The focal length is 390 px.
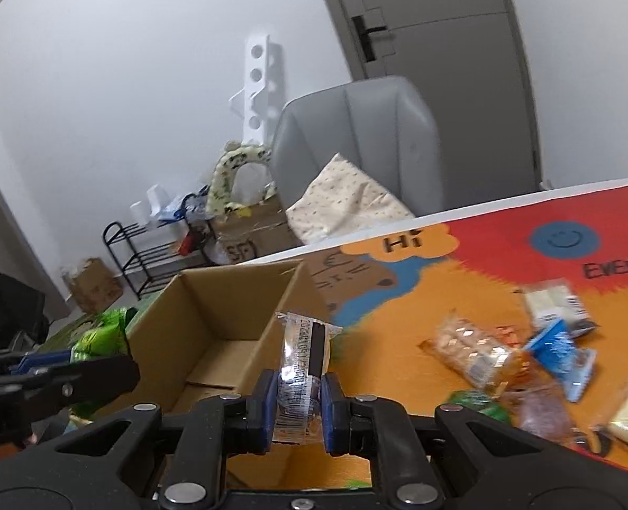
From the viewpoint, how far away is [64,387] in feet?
0.422

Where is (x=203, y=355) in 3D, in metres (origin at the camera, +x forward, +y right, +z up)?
(0.432, -0.127, -0.114)

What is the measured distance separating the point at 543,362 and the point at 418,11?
180.9 centimetres

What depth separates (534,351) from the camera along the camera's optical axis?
27.7cm

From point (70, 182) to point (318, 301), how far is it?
2.452m

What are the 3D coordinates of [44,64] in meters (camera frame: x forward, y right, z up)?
(1.774, -1.606, 1.197)

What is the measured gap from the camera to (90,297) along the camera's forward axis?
2.305m

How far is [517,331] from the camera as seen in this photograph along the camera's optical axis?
331 millimetres

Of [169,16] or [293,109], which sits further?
[169,16]

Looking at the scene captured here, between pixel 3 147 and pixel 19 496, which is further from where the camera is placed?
pixel 3 147

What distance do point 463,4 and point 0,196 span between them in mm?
3013

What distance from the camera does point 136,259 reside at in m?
2.400

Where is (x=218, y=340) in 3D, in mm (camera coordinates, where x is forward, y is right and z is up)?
(451, -113, -100)

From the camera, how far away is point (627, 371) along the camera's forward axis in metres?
0.243

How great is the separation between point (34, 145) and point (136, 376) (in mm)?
2683

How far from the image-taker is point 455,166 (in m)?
1.934

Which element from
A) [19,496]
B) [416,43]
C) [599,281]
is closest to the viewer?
[19,496]

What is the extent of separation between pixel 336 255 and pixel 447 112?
1559 millimetres

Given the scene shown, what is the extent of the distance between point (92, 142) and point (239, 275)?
217.3cm

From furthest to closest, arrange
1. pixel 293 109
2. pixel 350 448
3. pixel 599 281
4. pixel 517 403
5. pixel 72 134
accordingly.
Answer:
pixel 72 134
pixel 293 109
pixel 599 281
pixel 517 403
pixel 350 448

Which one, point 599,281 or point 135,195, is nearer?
point 599,281

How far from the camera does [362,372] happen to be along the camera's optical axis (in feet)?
1.165

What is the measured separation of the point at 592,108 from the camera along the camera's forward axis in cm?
110.4
